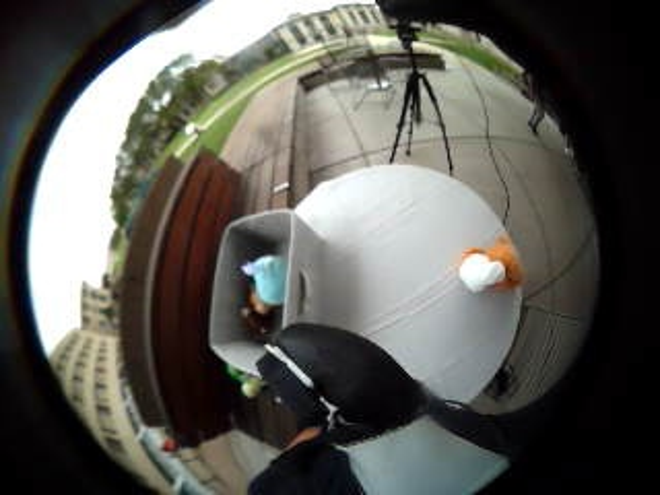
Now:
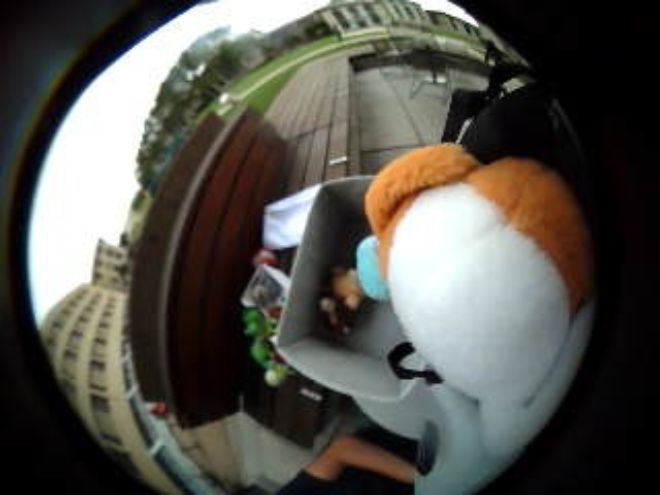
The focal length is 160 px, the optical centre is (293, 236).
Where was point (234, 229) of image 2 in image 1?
[199, 261]
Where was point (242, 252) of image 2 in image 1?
[206, 284]
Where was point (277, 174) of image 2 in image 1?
[233, 205]
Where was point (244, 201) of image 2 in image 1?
[205, 235]
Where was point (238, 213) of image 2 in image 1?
[201, 246]
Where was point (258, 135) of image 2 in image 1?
[213, 172]
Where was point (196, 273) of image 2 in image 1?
[171, 303]
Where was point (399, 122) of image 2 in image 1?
[342, 137]
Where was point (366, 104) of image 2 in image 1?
[313, 124]
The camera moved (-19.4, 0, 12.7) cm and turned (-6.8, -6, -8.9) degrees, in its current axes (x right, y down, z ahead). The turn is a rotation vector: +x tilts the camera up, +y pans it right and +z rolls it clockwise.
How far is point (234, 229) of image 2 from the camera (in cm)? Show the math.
Match in image 1: (199, 261)
Lens distortion: too large to triangulate
Depth by eye ~ 97.6 cm
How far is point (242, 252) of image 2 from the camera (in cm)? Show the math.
Match in image 1: (206, 284)
Lens distortion: too large to triangulate
Depth by eye ~ 100.0 cm
